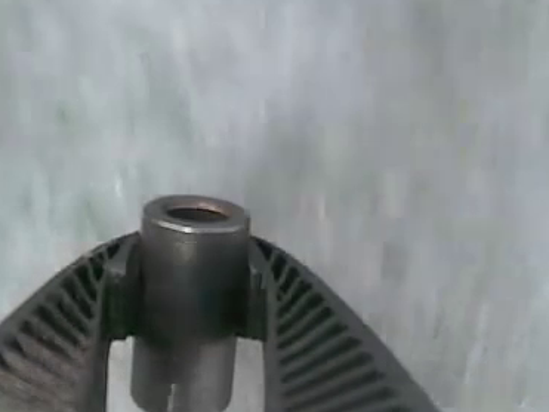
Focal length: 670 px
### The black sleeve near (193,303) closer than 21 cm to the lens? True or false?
true

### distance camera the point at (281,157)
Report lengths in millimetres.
roughly 176 mm

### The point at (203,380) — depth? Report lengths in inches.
roughly 4.6 in

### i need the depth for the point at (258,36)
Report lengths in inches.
roughly 7.1 in

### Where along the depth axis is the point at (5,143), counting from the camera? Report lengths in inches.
roughly 6.2 in

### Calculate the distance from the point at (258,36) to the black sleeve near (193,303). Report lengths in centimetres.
roughly 9.2 cm

